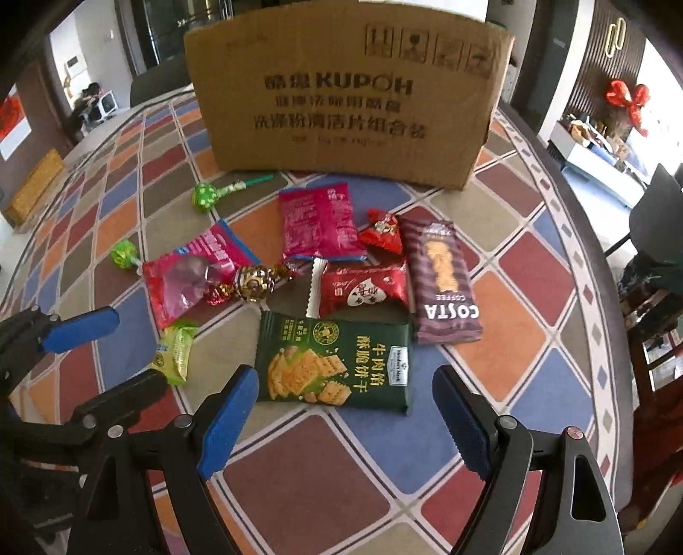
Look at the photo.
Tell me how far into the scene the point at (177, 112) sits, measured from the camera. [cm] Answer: 35.6
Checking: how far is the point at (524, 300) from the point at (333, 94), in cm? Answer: 19.9
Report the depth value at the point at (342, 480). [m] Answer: 0.110
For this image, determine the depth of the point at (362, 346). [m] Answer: 0.135
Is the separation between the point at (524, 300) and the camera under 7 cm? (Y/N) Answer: N
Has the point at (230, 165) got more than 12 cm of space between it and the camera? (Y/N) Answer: Y
